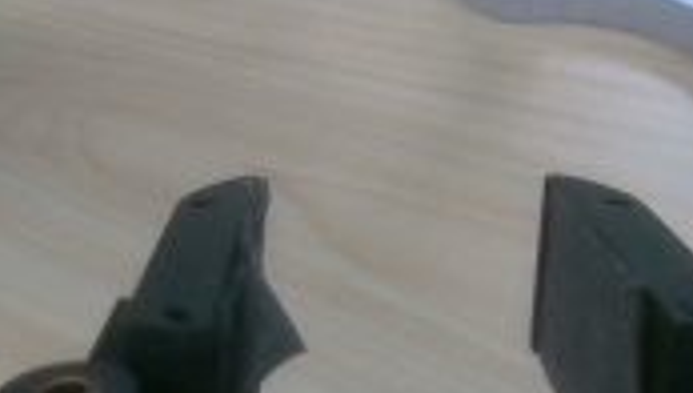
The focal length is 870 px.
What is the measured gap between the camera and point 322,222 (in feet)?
0.768

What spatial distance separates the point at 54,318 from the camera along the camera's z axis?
22.4 cm

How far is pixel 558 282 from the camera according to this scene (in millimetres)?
96

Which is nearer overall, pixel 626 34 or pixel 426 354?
pixel 426 354

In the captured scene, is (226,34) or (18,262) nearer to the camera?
(18,262)

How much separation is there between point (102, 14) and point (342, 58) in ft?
0.346

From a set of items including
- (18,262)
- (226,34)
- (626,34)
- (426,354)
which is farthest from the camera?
(226,34)

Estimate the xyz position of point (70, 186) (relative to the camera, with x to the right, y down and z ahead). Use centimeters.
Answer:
(-8.3, -0.3, 26.0)

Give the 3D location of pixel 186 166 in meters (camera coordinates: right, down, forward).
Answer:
(-0.048, -0.009, 0.259)

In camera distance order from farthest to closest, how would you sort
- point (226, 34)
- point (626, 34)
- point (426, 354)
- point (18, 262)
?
1. point (226, 34)
2. point (626, 34)
3. point (18, 262)
4. point (426, 354)

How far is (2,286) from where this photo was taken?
9.24 inches

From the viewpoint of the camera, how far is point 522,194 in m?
0.230

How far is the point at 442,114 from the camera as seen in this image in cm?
25.9

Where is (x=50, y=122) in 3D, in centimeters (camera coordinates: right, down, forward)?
(-9.8, -2.5, 28.5)

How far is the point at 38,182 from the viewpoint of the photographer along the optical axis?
26.4cm

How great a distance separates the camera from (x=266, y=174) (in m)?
0.251

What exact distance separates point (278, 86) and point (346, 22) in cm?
3.9

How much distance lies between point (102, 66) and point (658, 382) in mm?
263

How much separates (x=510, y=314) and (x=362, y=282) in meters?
0.037

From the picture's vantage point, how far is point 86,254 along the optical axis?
0.239 m

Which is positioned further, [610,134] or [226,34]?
[226,34]

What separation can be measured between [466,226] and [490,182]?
0.017 metres
